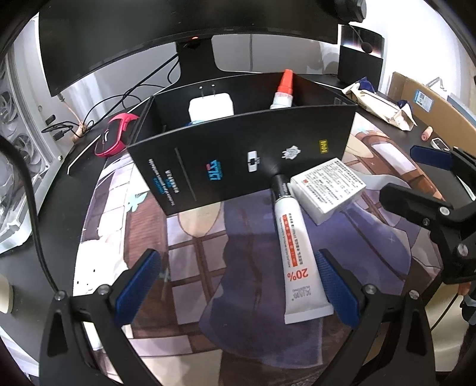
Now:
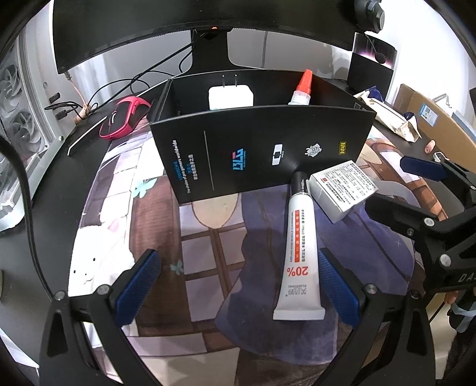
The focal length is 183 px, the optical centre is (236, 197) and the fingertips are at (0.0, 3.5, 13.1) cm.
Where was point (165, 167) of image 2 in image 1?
[148, 183]
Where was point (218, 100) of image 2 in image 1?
[198, 112]
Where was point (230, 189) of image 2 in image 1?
[212, 199]
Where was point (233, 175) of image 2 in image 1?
[213, 185]
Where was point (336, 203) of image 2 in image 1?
[316, 204]
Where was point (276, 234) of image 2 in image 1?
[256, 240]
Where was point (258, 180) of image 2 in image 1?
[238, 187]
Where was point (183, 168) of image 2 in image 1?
[163, 183]
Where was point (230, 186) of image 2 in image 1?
[212, 195]
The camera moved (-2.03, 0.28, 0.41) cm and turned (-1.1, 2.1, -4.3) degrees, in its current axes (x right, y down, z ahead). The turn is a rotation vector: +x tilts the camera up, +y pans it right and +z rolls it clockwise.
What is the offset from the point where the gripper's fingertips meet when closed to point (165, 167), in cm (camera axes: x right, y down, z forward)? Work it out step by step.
In image 1: (148, 183)
Lens distortion: too large to triangulate
Depth by eye ~ 11.1 cm
Right of the camera ~ -4.6 cm
Down from the camera ~ -2.0 cm
Offset = (right, down, depth) - fingertips = (-4.6, -2.0, 11.1) - (0.0, 3.5, 13.1) = (-4.6, -5.5, -2.0) cm
Would closing now pinch that exact spot? no
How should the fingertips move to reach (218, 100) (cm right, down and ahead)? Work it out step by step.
In image 1: (198, 112)
Lens distortion: significant, but it mostly cancels in the depth
Without the rotation = (198, 112) rotated by (1.1, -2.1, 4.3) degrees = (197, 104)
Disparity in x = 197 - 218 = -21 px
Pixels from centre = 197 - 236 = -39 px
Depth = (focal length * move right - pixels from centre * move ahead) / disparity = (183 * (-2.03) - (-39) * 0.41) / (-21) = (-371.49 - (-15.99)) / (-21) = -355.5 / (-21) = 16.9 cm
Right of the camera ~ -1.9 cm
Down from the camera ~ -10.0 cm
Offset = (right, down, depth) - fingertips = (-1.9, -10.0, 16.9) - (0.0, 3.5, 13.1) = (-1.9, -13.5, 3.8) cm
Would closing now pinch that exact spot? no
